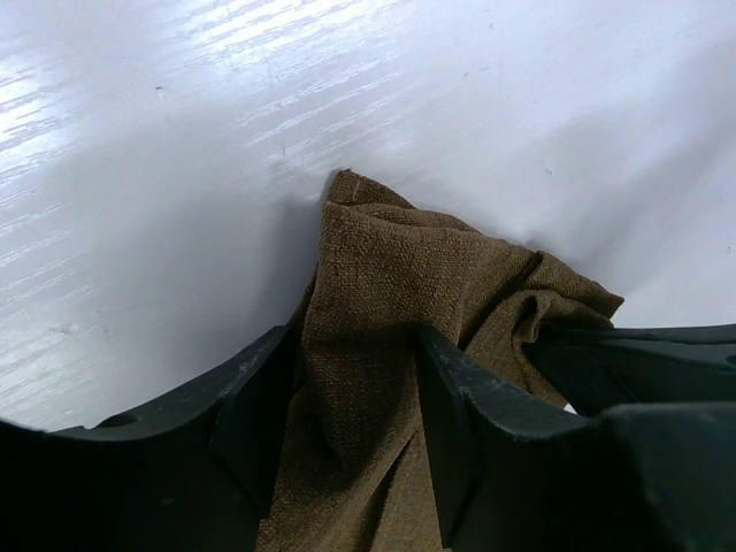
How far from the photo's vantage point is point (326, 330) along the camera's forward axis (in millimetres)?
135

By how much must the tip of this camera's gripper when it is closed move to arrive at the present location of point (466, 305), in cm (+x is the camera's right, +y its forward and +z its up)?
(4.2, 2.4, 0.7)

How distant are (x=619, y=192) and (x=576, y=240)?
0.029m

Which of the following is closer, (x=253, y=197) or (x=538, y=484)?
(x=538, y=484)

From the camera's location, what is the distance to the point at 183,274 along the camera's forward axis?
12.6 centimetres

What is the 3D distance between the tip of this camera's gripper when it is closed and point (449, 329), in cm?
3.2

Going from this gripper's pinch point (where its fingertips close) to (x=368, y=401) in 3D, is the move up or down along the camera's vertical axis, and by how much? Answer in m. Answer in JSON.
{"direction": "down", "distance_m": 0.022}

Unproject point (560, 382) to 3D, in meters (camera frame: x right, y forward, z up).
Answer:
(0.079, 0.188, -0.042)

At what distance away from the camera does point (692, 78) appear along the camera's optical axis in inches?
7.63

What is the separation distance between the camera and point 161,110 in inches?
4.26

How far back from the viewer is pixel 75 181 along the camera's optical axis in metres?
0.106

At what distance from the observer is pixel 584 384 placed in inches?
7.08

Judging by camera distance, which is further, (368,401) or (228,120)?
(368,401)

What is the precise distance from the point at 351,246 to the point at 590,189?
12.0cm

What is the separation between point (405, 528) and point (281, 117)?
6.93 inches

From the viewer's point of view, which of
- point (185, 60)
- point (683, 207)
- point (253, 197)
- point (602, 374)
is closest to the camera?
point (185, 60)

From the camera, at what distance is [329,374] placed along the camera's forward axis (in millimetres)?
139

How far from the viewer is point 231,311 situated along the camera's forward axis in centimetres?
13.7

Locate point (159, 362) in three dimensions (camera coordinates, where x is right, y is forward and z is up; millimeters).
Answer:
(-63, 133, -24)

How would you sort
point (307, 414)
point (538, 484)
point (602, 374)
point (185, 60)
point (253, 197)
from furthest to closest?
1. point (602, 374)
2. point (307, 414)
3. point (253, 197)
4. point (185, 60)
5. point (538, 484)

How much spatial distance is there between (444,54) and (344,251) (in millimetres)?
68

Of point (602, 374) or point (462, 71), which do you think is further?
point (602, 374)

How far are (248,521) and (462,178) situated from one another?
12.2 cm

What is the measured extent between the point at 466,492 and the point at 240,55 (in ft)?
0.359

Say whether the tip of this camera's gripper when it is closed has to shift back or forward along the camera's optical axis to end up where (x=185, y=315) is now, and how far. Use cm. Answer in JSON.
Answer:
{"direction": "back", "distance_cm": 1.8}

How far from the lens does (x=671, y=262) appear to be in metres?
0.247

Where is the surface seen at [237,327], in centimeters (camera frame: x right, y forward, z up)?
(-4.2, 14.0, -1.4)
